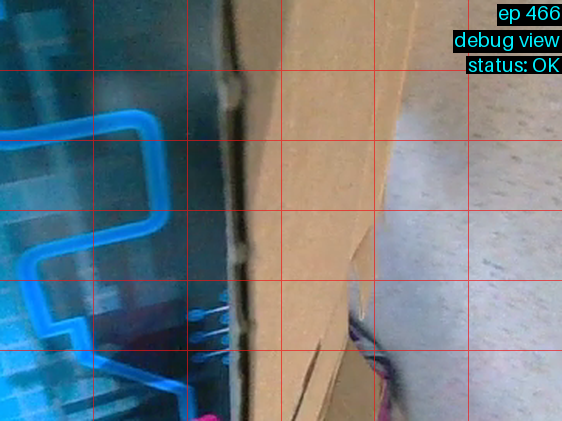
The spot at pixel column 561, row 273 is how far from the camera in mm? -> 333
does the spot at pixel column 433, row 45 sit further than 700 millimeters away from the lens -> No
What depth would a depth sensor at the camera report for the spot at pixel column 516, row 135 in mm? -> 345
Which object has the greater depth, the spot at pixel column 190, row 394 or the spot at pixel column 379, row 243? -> spot at pixel column 190, row 394
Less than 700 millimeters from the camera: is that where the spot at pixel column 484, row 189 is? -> Yes
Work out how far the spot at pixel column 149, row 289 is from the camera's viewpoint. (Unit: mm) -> 633
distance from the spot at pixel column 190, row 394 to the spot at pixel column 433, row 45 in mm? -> 534
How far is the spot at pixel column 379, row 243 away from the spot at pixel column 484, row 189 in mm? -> 143
